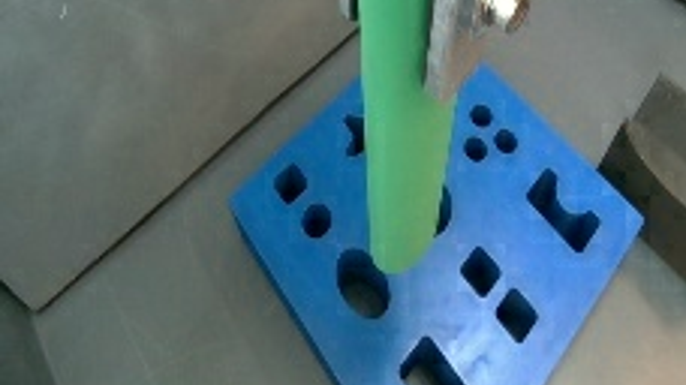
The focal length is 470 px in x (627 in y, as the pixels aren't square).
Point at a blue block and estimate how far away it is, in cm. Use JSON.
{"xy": [455, 251], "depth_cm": 34.9}
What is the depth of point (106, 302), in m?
0.383
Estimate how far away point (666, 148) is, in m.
0.440
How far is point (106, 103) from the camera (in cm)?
38.7
